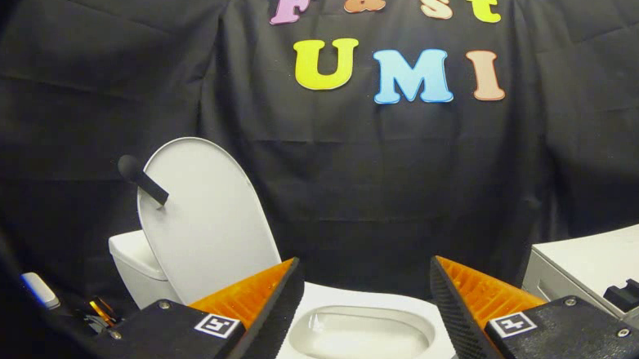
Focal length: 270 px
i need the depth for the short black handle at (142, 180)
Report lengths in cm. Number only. 36.7
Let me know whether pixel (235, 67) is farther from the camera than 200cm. no
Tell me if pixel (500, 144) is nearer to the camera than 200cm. yes
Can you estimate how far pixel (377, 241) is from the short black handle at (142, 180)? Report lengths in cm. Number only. 107.1
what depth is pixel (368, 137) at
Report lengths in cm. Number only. 118.0
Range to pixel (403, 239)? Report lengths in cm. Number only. 120.1
